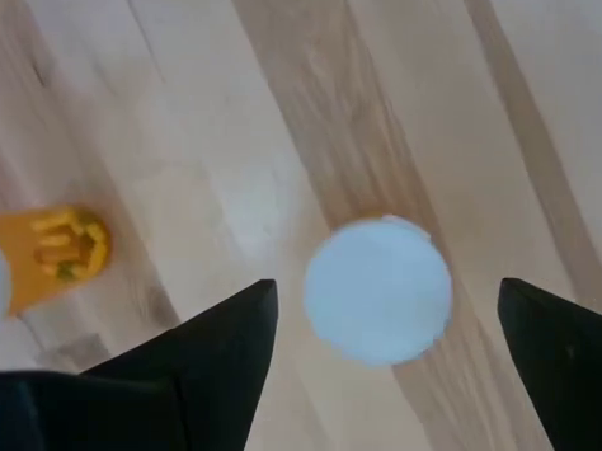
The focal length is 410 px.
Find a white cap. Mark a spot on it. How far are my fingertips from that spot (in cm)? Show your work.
Where the fingertips would meet: at (393, 297), depth ≈ 11.0 cm
White cap: at (379, 277), depth ≈ 12.2 cm
Forward = object depth - fingertip depth = 12.2 - 11.0 = 1.2 cm
Right of the fingertips ≈ -0.3 cm
Down from the fingertips ≈ -0.4 cm
Distance = √(forward² + right² + down²) = √(1.2² + (-0.3)² + (-0.4)²) = 1.3 cm
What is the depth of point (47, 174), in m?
0.20
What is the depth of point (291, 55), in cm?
17.8
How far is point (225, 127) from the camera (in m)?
0.18
